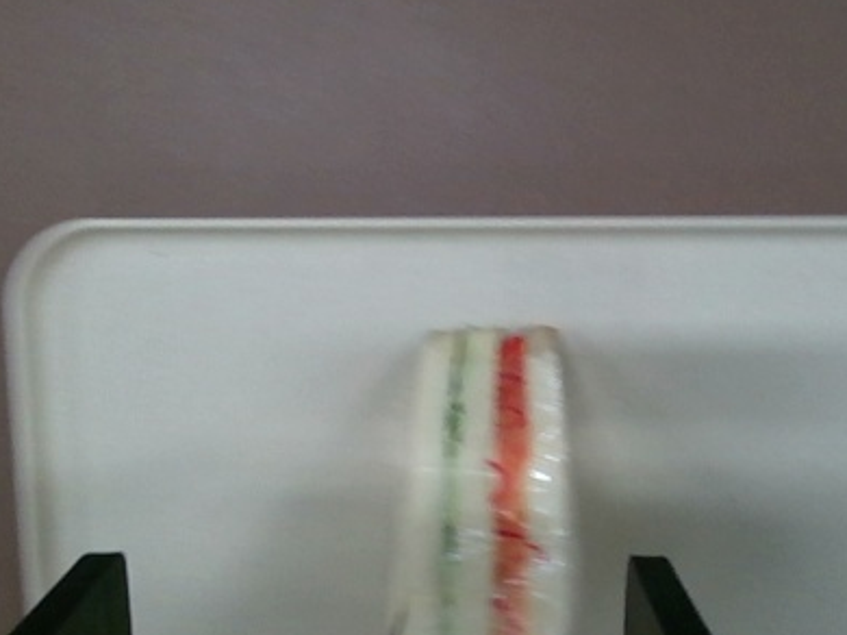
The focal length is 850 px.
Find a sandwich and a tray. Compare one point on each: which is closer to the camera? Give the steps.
Sandwich: pixel (491, 555), depth: about 25.5 cm
Tray: pixel (181, 394), depth: about 32.2 cm
Compare the depths: 25.5 < 32.2
Closer: sandwich
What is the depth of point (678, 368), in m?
0.312
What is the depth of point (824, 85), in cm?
30.0
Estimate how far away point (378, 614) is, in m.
0.329
